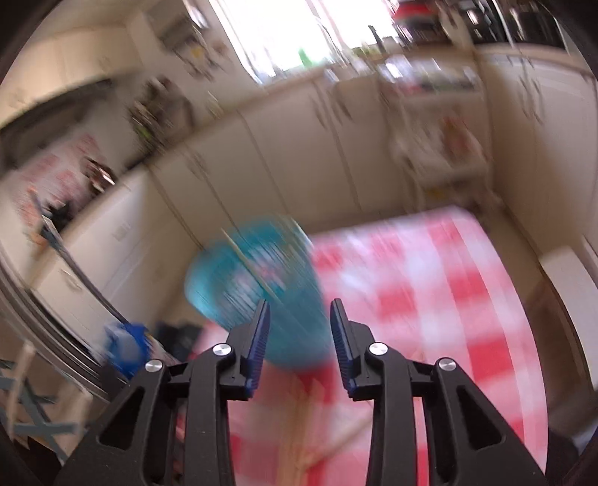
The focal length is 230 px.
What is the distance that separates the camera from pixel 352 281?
1.200ft

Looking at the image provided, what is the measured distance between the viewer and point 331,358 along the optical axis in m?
0.28

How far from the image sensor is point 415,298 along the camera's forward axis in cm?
29.3

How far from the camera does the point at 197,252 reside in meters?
1.52

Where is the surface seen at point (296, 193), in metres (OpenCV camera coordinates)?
(-0.024, -0.290, 1.159)

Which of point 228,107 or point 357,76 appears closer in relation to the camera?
point 357,76

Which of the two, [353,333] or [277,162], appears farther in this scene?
[277,162]

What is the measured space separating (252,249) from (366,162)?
87.5cm

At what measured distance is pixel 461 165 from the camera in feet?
2.16

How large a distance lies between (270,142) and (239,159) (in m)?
0.19

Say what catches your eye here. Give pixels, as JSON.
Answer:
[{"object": "basket", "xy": [258, 284]}]

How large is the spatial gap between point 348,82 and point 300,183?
0.57 metres

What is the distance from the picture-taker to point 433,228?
0.37m

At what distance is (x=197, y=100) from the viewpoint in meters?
1.30

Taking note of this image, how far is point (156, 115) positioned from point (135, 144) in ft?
1.17

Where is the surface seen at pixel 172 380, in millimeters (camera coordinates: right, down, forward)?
(-45, 46, 62)

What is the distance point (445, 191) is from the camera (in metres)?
0.77

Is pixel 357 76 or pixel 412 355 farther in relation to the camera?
pixel 357 76
